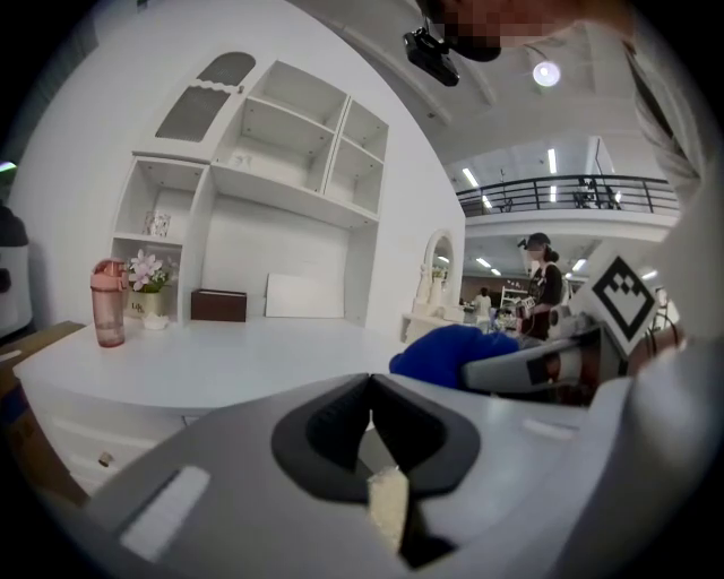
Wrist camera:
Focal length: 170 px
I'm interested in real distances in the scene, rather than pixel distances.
Straight-line distance, pixel (449,279) to pixel (399,150)? -> 1.351 meters
I'd like the distance from the camera to pixel (287,170). -> 0.692 meters
Pixel (261,181) and pixel (281,197): distance? -> 0.120 meters
Can you tell if pixel (261,181) is more than 0.21 meters away from the camera? -> Yes
